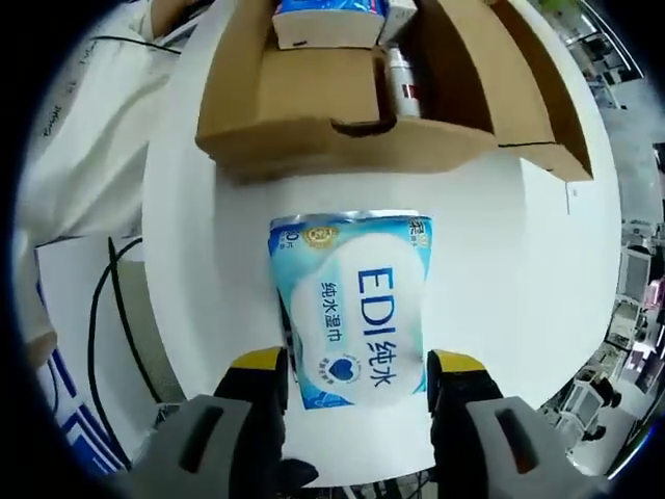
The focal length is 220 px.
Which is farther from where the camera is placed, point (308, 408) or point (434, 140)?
point (308, 408)

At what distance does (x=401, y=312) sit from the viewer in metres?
0.113

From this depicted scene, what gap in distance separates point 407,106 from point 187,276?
0.788 ft

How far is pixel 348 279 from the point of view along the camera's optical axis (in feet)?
0.361

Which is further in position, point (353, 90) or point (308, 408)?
point (353, 90)

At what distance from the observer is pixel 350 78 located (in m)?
0.156

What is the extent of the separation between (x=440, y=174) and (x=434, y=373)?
169 mm

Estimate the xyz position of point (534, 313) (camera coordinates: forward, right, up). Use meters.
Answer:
(0.225, 0.265, -0.086)

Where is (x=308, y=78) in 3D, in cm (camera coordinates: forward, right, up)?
(15.1, -4.0, 16.2)

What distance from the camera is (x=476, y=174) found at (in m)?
0.188

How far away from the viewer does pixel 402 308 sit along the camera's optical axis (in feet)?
0.371

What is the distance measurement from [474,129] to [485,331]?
220 millimetres

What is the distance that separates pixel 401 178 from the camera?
17.9cm

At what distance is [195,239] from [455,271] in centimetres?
24.5

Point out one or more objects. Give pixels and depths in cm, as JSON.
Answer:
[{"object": "bench", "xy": [500, 270], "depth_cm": 20.4}]

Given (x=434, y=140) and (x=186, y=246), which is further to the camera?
(x=186, y=246)

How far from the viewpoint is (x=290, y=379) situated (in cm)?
18.5

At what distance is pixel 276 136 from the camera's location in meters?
0.087
